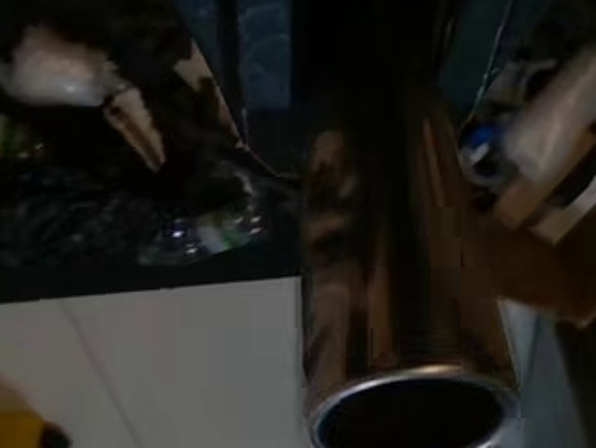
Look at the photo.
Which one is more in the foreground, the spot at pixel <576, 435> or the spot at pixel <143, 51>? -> the spot at pixel <143, 51>
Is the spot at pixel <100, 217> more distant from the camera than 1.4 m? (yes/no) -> no
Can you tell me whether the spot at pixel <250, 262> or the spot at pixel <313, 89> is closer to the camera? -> the spot at pixel <313, 89>
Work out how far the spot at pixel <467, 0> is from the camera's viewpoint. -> 0.073 m
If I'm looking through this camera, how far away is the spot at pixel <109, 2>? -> 0.696 m
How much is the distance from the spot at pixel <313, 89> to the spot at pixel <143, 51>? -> 0.648 m
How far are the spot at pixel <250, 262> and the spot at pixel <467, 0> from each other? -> 0.852 m
